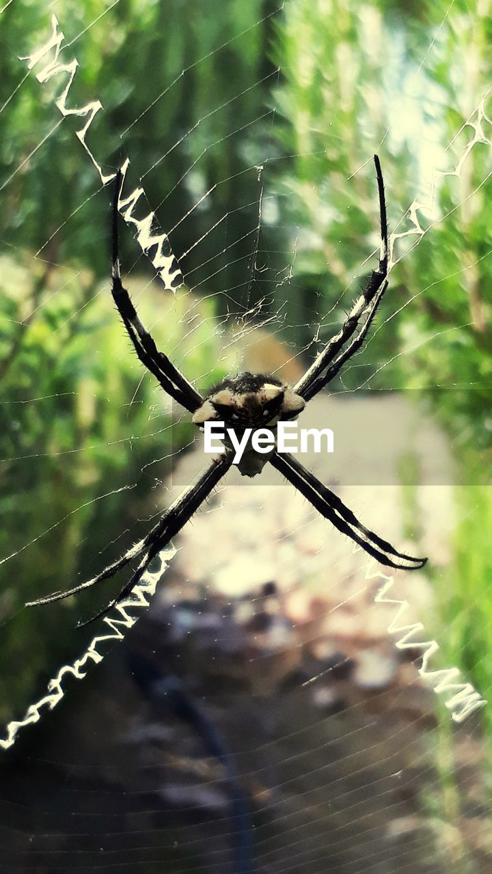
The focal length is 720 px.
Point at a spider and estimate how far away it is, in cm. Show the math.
Pixel: (247, 414)
Edges: (86, 623), (380, 165)
Span in the image = sqrt((380 - 86)**2 + (623 - 165)**2) = 544 px
Actual span ~ 5.8 cm
Distance from the camera = focal length * actual span / span in the image = 720 * 5.8 / 544 = 7.7 cm
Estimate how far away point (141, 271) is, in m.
0.092
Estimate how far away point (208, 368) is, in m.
0.094
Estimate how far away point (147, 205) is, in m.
0.090
